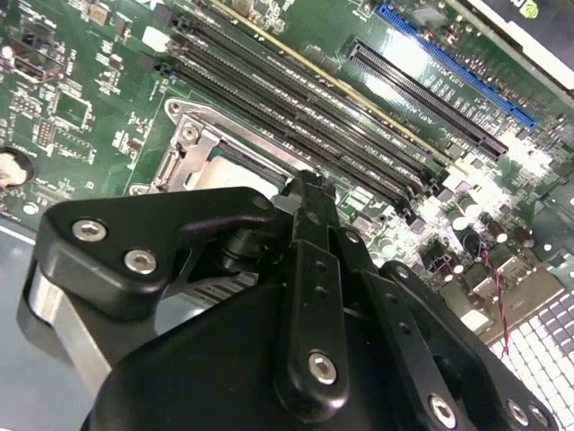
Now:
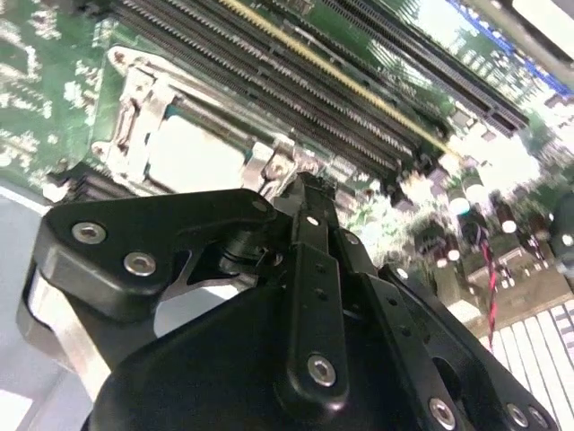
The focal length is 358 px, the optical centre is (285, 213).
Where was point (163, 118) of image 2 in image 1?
[207, 160]
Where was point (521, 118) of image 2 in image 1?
[503, 146]
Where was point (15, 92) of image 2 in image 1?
[65, 141]
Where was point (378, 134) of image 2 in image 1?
[391, 165]
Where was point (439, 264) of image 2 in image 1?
[447, 280]
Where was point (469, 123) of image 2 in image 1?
[461, 154]
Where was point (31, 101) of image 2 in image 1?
[78, 150]
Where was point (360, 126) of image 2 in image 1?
[377, 159]
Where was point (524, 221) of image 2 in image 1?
[510, 235]
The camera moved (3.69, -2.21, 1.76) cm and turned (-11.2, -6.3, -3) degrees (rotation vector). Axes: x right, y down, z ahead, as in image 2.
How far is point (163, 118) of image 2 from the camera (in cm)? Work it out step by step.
Same point in image 1: (207, 160)
Lens distortion: small
Without the rotation = (207, 160) rotated by (11.2, 6.3, 3) degrees = (249, 84)
Shift in x = 249 - 163 = 86 px
Pixels from centre = 249 - 285 = -36 px
Depth = (focal length * move right - pixels from centre * move ahead) / shift = (358 * 3.69 - (-36) * 1.76) / 86 = (1321.02 - (-63.36)) / 86 = 1384.38 / 86 = 16.1 cm
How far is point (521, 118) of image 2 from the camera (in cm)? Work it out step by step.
Same point in image 1: (503, 146)
Lens distortion: small
Without the rotation = (503, 146) rotated by (11.2, 6.3, 3) degrees = (582, 75)
Shift in x = 582 - 521 = 61 px
Pixels from centre = 582 - 285 = 297 px
Depth = (focal length * move right - pixels from centre * move ahead) / shift = (358 * 3.69 - 297 * 1.76) / 61 = (1321.02 - 522.72) / 61 = 798.3 / 61 = 13.1 cm
